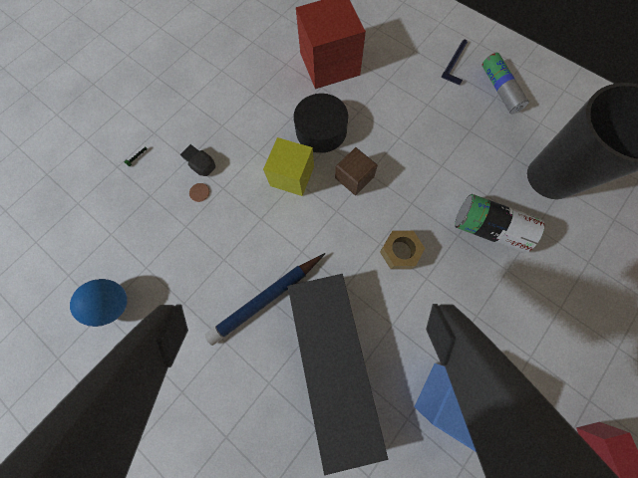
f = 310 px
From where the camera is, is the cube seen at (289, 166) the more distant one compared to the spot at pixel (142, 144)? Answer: No
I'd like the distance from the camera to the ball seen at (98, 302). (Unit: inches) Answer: The ball seen at (98, 302) sits about 9.6 in away.
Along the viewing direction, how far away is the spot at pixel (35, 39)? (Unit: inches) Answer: Roughly 14.6 in from the viewpoint.
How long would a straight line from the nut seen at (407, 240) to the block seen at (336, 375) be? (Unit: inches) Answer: Best guess: 5.2 in.
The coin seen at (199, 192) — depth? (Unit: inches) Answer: About 12.0 in from the camera.
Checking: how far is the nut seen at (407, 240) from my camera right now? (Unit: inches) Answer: 10.9 in, roughly.
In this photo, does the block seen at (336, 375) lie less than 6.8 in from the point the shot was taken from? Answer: No
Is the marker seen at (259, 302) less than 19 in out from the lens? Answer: Yes
